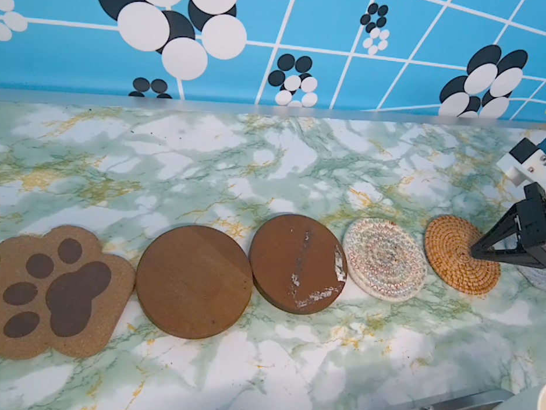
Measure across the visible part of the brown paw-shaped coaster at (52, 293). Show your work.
Actual size: about 10.2 cm
Edge pixels: (48, 232), (52, 347)
Size in the image = sqrt((52 - 48)^2 + (347 - 232)^2) = 115 px
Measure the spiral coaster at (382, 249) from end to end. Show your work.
Actual size: about 10.0 cm
Edge pixels: (375, 219), (395, 301)
Size in the image = sqrt((395 - 375)^2 + (301 - 219)^2) = 84 px
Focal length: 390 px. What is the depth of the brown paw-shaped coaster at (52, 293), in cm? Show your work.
Depth = focal length * actual size / size in the image = 390 * 10.2 / 115 = 34.6 cm
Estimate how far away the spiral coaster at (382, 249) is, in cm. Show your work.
Depth = focal length * actual size / size in the image = 390 * 10.0 / 84 = 46.4 cm
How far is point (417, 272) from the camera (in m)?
0.46
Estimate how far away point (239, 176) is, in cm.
47.2
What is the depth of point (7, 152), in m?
0.40
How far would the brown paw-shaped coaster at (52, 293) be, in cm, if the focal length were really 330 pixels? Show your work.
Depth = focal length * actual size / size in the image = 330 * 10.2 / 115 = 29.3 cm
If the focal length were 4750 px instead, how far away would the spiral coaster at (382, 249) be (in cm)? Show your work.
Depth = focal length * actual size / size in the image = 4750 * 10.0 / 84 = 565.5 cm
